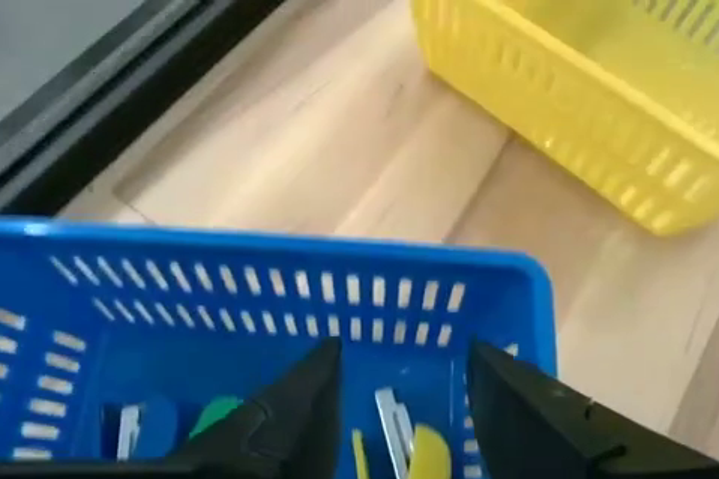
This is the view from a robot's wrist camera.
[INFO] remaining end effector advance to the blue bin located at (78, 317) (cm): 6
[INFO] delta to the yellow basket located at (668, 92) (gripper frame) (cm): 13 right, then 6 up, then 14 forward
[INFO] sideways move to the blue bin located at (78, 317) (cm): 11 left
